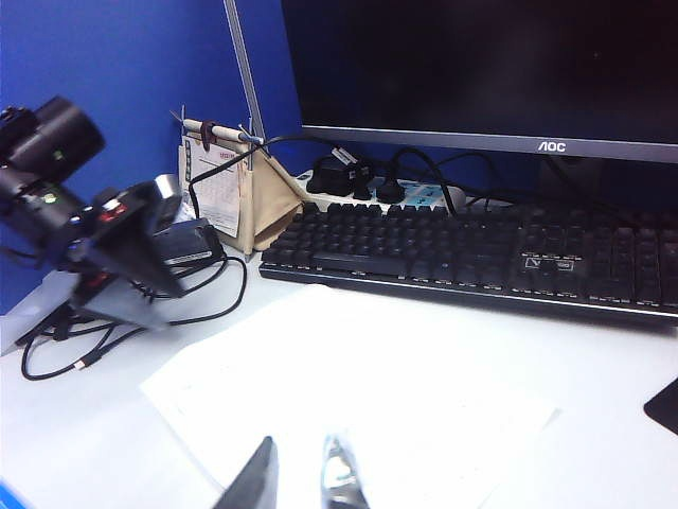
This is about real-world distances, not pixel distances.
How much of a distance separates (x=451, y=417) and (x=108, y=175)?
54.1 centimetres

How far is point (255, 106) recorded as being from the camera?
78.8 cm

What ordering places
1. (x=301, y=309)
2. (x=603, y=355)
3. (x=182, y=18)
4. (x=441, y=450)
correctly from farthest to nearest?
(x=182, y=18) → (x=301, y=309) → (x=603, y=355) → (x=441, y=450)

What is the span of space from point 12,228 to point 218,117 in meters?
0.396

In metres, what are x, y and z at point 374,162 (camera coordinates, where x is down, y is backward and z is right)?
(-0.129, -0.687, 0.042)

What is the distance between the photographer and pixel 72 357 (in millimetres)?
506

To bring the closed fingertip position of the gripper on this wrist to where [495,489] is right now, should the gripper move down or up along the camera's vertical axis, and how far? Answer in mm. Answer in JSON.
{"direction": "down", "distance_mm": 118}

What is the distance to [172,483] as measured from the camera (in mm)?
357

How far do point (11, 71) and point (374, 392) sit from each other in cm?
52.7

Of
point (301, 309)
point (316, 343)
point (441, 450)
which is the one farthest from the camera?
point (301, 309)

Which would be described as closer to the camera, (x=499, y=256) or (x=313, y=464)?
(x=313, y=464)

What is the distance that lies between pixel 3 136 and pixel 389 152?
1.436 feet

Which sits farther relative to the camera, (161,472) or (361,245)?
(361,245)

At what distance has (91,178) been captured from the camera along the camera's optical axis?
0.635 m

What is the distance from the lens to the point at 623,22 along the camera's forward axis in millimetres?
378

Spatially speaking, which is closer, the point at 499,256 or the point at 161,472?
the point at 161,472

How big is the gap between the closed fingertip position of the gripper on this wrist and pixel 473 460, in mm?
283

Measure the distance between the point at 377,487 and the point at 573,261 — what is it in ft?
0.916

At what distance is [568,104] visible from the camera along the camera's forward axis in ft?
1.418

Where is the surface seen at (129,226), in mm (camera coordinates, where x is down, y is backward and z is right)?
(-22, -409, -182)

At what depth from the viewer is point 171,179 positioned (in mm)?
471

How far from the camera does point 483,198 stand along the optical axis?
625mm

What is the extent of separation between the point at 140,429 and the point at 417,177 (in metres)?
0.466

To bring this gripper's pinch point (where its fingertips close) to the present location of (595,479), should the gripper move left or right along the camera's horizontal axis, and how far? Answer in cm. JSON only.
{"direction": "right", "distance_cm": 17.1}

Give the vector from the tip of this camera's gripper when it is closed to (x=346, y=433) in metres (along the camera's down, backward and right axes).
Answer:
(0.102, -0.277, 0.010)

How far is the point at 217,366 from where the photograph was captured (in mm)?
460

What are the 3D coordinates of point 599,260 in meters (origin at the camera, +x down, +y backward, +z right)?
(0.007, -0.453, 0.237)
